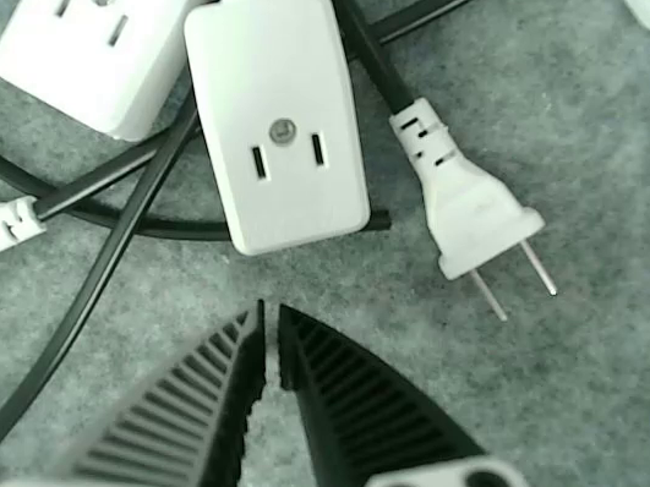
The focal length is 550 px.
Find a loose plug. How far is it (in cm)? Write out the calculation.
Position in the image: (469, 204)
Edge pixels: (436, 243), (498, 180)
Size in the image = √((498 − 436)² + (243 − 180)²) = 88 px
Physical size ≈ 1.9 cm
Distance = focal length × physical size ÷ size in the image = 550 × 1.9 ÷ 88 = 11.9 cm
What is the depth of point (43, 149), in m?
0.138
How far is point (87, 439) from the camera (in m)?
0.087
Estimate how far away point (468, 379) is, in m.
0.139
